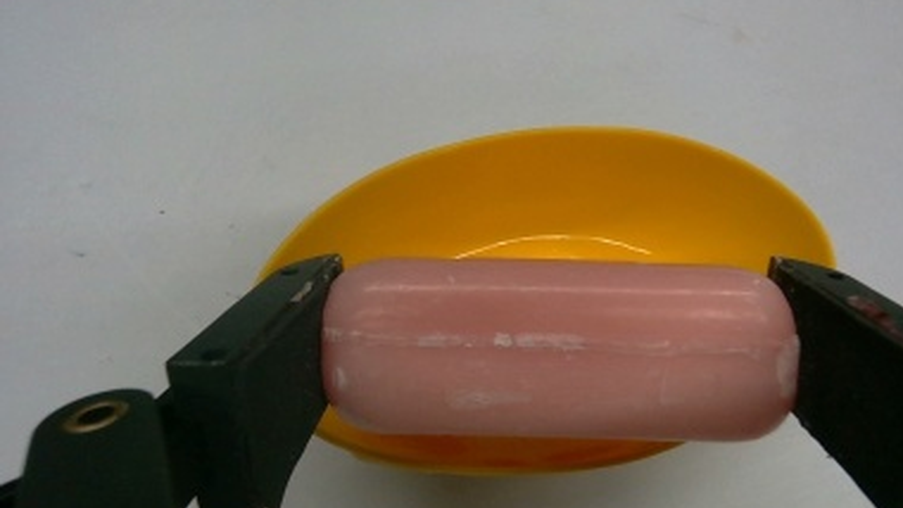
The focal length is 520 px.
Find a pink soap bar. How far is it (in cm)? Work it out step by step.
Location: (481, 347)
Opposite edges: (323, 343), (796, 354)
Size in pixels = sqrt((796 - 323)^2 + (354 - 343)^2) = 473 px
Actual size: about 7.1 cm
Depth = focal length * actual size / size in pixels = 520 * 7.1 / 473 = 7.8 cm
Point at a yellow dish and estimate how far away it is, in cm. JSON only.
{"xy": [592, 193], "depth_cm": 13.5}
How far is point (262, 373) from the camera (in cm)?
6.6
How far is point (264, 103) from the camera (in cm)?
19.4
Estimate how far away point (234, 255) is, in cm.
16.7
